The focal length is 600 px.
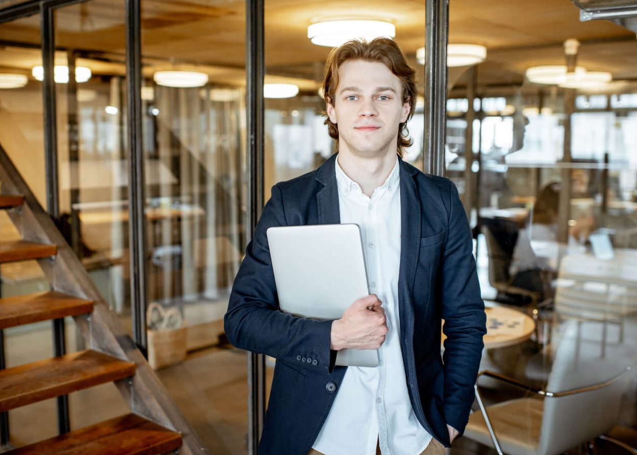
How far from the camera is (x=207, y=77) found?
12.6ft

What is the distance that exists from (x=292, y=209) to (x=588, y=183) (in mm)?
4754

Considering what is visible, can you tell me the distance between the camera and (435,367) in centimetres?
158

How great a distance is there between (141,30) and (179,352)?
6.39 ft

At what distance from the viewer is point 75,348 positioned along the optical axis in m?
4.44

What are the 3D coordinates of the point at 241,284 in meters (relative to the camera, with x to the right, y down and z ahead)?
(-0.20, 0.15, 1.55)

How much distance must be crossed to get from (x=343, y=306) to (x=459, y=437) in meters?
0.97

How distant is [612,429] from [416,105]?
1787 mm

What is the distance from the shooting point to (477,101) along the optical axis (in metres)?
2.19

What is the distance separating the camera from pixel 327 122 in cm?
166

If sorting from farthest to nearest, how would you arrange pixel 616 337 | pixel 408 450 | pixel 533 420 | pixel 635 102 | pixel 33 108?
pixel 635 102 > pixel 33 108 > pixel 616 337 > pixel 533 420 > pixel 408 450

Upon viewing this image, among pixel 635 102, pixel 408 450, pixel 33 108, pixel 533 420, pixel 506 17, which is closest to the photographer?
pixel 408 450

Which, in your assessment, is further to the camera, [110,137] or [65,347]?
[110,137]

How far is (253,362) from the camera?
2.41 meters

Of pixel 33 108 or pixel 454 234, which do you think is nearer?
pixel 454 234

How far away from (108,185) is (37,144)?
532 millimetres

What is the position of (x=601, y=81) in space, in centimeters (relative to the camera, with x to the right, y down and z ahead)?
(200, -104, 423)

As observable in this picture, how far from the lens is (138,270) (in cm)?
293

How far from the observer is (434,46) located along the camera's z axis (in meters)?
1.82

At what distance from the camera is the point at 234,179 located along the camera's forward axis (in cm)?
621

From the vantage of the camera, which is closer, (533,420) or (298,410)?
(298,410)

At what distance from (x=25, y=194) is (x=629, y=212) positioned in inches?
192

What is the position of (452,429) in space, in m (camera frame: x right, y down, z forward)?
(0.35, 0.53, 1.57)
